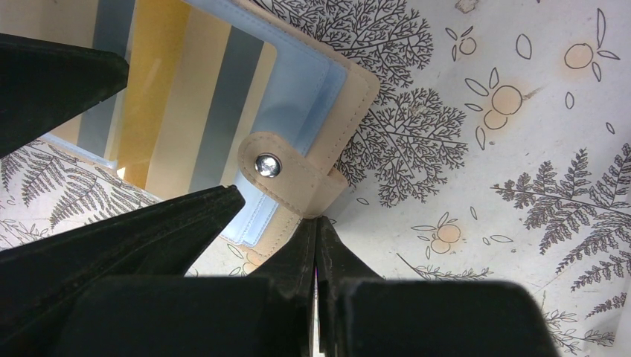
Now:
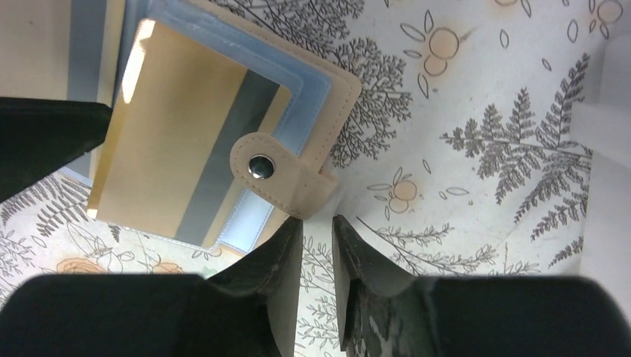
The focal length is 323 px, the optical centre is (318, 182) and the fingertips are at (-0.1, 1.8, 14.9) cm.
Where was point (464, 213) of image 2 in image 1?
[506, 259]
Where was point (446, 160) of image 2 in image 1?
[493, 209]
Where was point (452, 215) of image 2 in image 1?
[492, 260]
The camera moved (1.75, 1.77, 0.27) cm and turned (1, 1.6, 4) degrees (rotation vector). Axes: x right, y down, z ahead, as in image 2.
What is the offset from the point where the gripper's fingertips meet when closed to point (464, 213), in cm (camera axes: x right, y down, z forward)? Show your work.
Same point in image 1: (506, 259)
Lens distortion: small
Corrected for the turn = (506, 259) rotated by (-1, -1.6, -4) degrees = (500, 251)
Parallax in y = 251 - 213 = 38 px
Pixels from centre = 251 - 182 = 69 px
Depth = (focal length · move down - pixels from centre · move ahead) / parallax = (323 · 1.77 - 69 · 0.27) / 38 = (571.71 - 18.63) / 38 = 553.08 / 38 = 14.6 cm
Right of the camera = (x - centre x) · depth / focal length = (464 - 318) · 14.6 / 323 = 6.6 cm
Down from the camera = (y - centre y) · depth / focal length = (213 - 182) · 14.6 / 323 = 1.4 cm
Offset = (right, down, depth) - fingertips = (6.6, 1.4, 14.6) - (-0.1, 1.8, 14.9) = (6.7, -0.4, -0.3) cm
Between the fingers? no
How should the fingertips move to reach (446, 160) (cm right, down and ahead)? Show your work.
Same point in image 1: (493, 209)
Lens distortion: small
Corrected for the turn = (493, 209) rotated by (-1, -1.6, -4) degrees = (483, 202)
Parallax in y = 202 - 160 = 42 px
Pixels from centre = 202 - 182 = 20 px
Depth = (focal length · move down - pixels from centre · move ahead) / parallax = (323 · 1.77 - 20 · 0.27) / 42 = (571.71 - 5.4) / 42 = 566.31 / 42 = 13.5 cm
Right of the camera = (x - centre x) · depth / focal length = (446 - 318) · 13.5 / 323 = 5.3 cm
Down from the camera = (y - centre y) · depth / focal length = (160 - 182) · 13.5 / 323 = -0.9 cm
Offset = (right, down, depth) - fingertips = (5.3, -0.9, 13.5) - (-0.1, 1.8, 14.9) = (5.4, -2.7, -1.4) cm
Between the fingers? no
